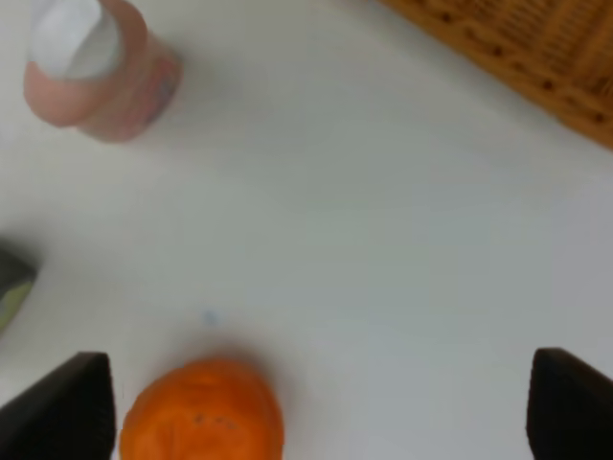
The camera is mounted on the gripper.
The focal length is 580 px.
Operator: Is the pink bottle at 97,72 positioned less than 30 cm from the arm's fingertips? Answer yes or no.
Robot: yes
